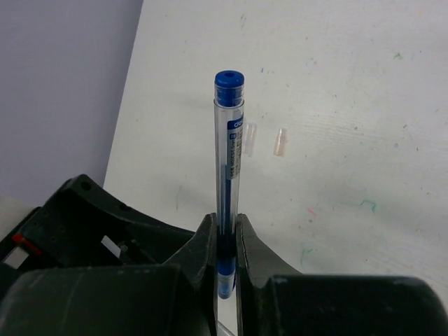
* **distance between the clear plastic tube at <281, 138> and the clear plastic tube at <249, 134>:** 5.0 centimeters
